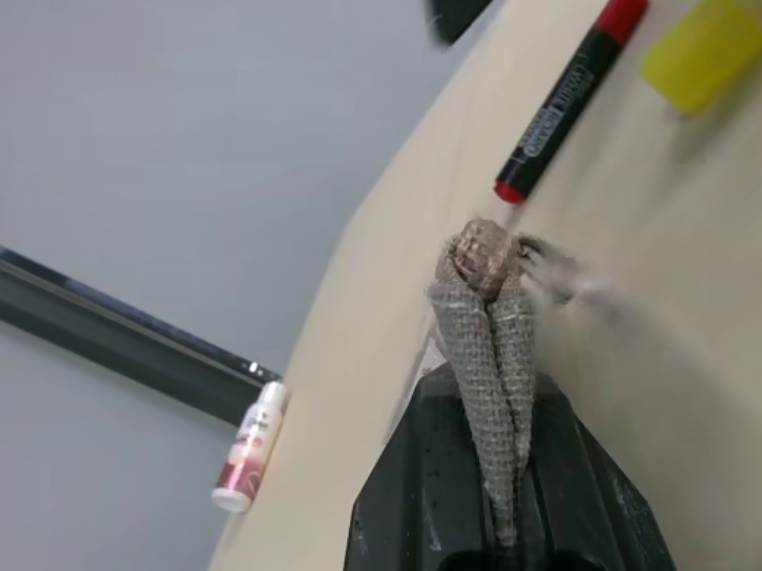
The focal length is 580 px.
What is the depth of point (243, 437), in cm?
52.1
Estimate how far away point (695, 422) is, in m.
0.10
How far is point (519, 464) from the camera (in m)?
0.07
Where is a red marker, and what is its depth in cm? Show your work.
Position in the image: (572, 92)
Edge pixels: (559, 81), (588, 100)
Apparent size = √((588 - 559)² + (100 - 81)²) = 35 px
True size ≈ 1.5 cm
Distance from the camera = focal length · true size / apparent size = 580 · 1.5 / 35 = 24.9 cm
